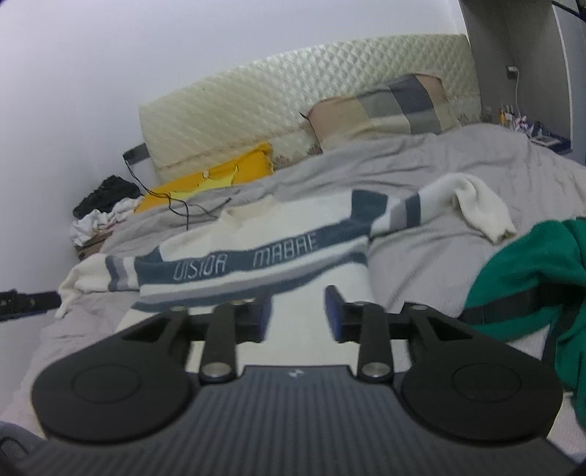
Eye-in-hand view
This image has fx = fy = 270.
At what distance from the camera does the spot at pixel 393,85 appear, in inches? 42.4 in.
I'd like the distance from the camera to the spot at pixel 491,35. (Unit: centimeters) 100.7 cm.
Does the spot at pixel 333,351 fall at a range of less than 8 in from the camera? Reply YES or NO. NO.
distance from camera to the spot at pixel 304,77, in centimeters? 112.9 cm.
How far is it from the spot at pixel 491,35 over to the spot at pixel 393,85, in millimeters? 890 mm.
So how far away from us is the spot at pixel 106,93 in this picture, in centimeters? 111.0 cm.
